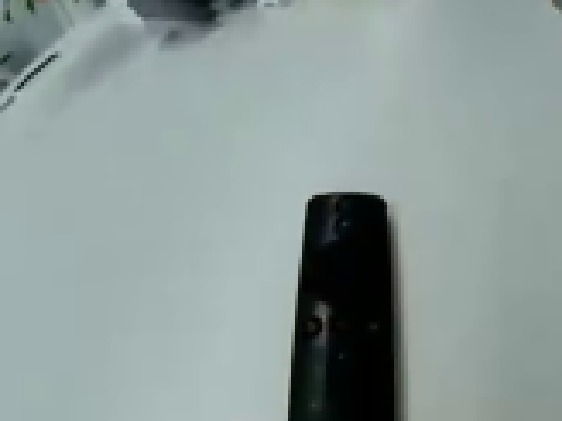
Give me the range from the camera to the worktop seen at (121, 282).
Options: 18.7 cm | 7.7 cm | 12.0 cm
18.7 cm
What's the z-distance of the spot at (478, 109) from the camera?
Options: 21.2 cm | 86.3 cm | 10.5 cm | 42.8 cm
21.2 cm
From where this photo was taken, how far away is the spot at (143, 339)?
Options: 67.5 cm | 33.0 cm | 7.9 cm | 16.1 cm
16.1 cm
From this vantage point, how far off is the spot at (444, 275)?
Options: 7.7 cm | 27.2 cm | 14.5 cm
14.5 cm
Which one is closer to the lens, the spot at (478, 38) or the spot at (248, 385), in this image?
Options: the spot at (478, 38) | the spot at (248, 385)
the spot at (248, 385)
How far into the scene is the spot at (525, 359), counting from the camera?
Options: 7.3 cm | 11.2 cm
11.2 cm
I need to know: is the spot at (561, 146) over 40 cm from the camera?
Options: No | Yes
No
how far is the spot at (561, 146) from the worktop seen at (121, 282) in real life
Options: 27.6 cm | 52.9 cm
27.6 cm
